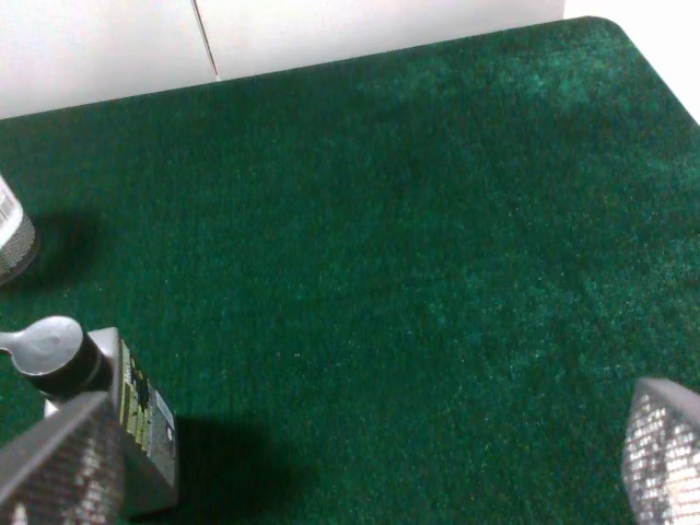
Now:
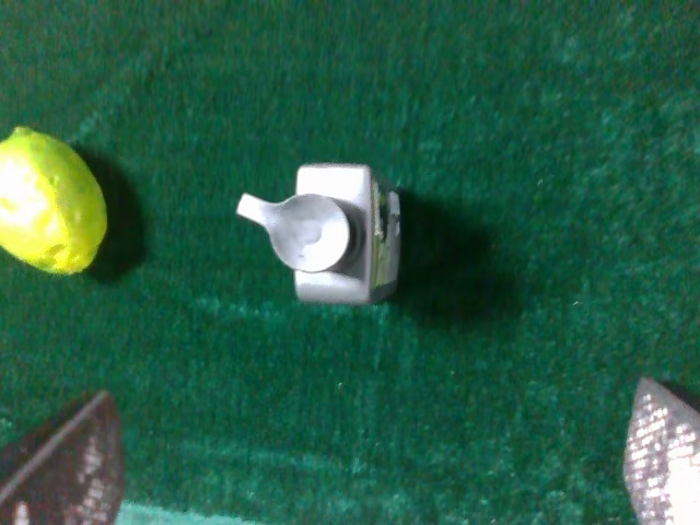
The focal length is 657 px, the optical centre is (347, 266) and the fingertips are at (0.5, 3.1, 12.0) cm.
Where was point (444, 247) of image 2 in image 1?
[221, 456]
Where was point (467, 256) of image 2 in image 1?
[243, 457]
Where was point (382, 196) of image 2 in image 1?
[138, 369]
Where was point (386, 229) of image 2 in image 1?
[145, 402]
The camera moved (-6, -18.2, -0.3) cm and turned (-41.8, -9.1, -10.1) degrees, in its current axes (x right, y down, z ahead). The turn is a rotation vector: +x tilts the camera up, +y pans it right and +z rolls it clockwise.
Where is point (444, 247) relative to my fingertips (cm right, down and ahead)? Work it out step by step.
Match in image 1: (221, 456)
Lens distortion: small
Corrected for the turn = (221, 456) rotated by (41.8, 9.1, 10.1) degrees = (339, -65)
Disparity in y = -65 - 247 = -312 px
Pixels from centre = -65 - 266 = -331 px
Depth = (focal length * move down - pixels from centre * move ahead) / disparity = (657 * (-18.2) - (-331) * (-0.3)) / (-312) = (-11957.4 - 99.3) / (-312) = -12056.7 / (-312) = 38.6 cm
Right of the camera = (x - centre x) * depth / focal length = (444 - 347) * 38.6 / 657 = 5.7 cm
Down from the camera = (y - centre y) * depth / focal length = (247 - 266) * 38.6 / 657 = -1.1 cm
Offset = (right, down, depth) - fingertips = (5.7, -1.1, 38.6) - (0.5, 3.1, 12.0) = (5.2, -4.2, 26.6) cm
If I closed now, would that point be between the fingertips? no
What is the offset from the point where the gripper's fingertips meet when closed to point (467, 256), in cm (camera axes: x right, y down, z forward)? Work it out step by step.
Match in image 1: (243, 457)
Lens distortion: small
Corrected for the turn = (243, 457) rotated by (41.8, 9.1, 10.1) degrees = (361, -60)
Disparity in y = -60 - 256 = -316 px
Pixels from centre = -60 - 266 = -326 px
Depth = (focal length * move down - pixels from centre * move ahead) / disparity = (657 * (-18.2) - (-326) * (-0.3)) / (-316) = (-11957.4 - 97.8) / (-316) = -12055.2 / (-316) = 38.1 cm
Right of the camera = (x - centre x) * depth / focal length = (467 - 347) * 38.1 / 657 = 7.0 cm
Down from the camera = (y - centre y) * depth / focal length = (256 - 266) * 38.1 / 657 = -0.6 cm
Offset = (right, down, depth) - fingertips = (7.0, -0.6, 38.1) - (0.5, 3.1, 12.0) = (6.5, -3.7, 26.1) cm
If I closed now, would that point be between the fingertips? no
